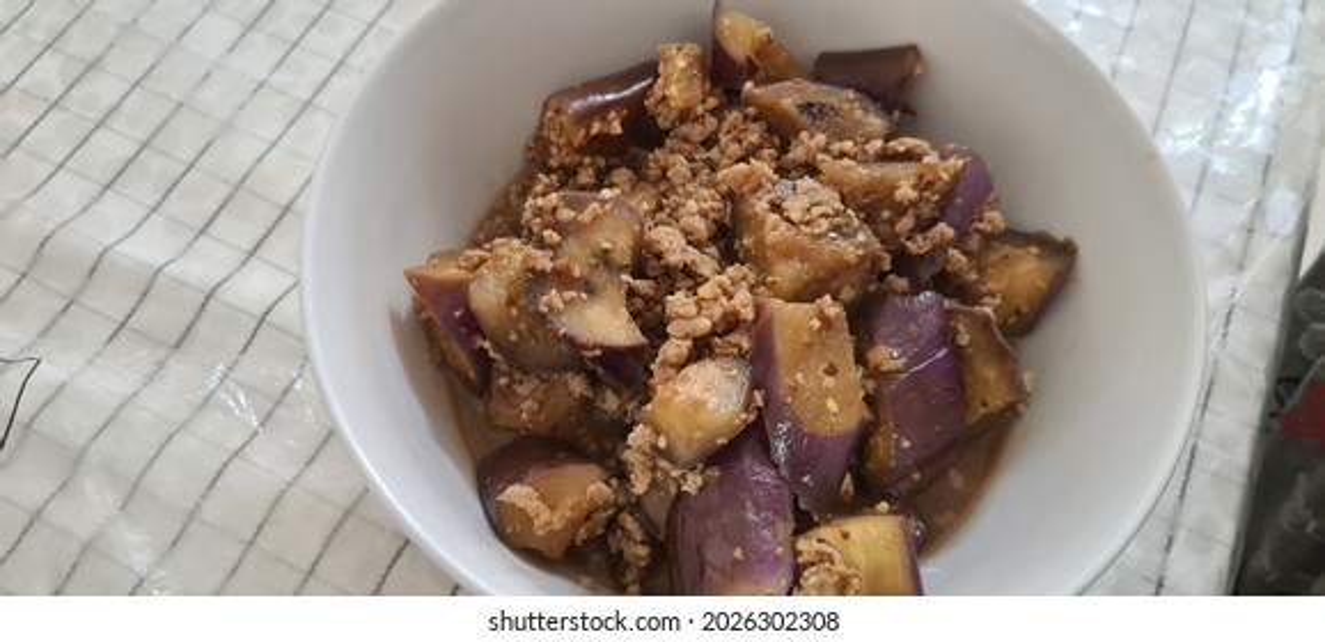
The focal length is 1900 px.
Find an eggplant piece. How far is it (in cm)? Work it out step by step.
Position in the image: (808, 395)
Edge pixels: (796, 303), (824, 512)
Apparent size = sqrt((824 - 796)^2 + (512 - 303)^2) = 211 px
Actual size: about 3.9 cm
Depth = focal length * actual size / apparent size = 1900 * 3.9 / 211 = 35.1 cm
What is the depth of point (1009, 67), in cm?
39.8
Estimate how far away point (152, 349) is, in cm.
42.7
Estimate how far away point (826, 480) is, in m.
0.35
